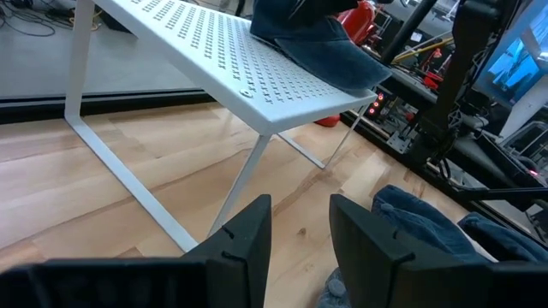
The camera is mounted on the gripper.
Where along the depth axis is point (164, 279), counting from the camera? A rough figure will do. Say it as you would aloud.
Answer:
Four centimetres
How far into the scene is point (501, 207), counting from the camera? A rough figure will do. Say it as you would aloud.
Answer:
Sixty-nine centimetres
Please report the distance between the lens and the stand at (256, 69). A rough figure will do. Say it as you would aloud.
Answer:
Twenty-three centimetres
